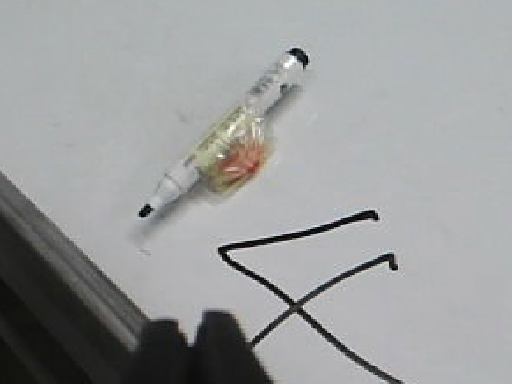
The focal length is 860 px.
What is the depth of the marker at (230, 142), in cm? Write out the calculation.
True span ≈ 3.5 cm
Edge pixels: (212, 125), (256, 168)
Span in the image = √((256 - 212)² + (168 - 125)²) = 62 px
Distance = focal length · true span / span in the image = 860 · 3.5 / 62 = 48.5 cm
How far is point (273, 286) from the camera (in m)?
0.432
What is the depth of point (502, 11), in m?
0.483
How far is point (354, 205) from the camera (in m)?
0.443
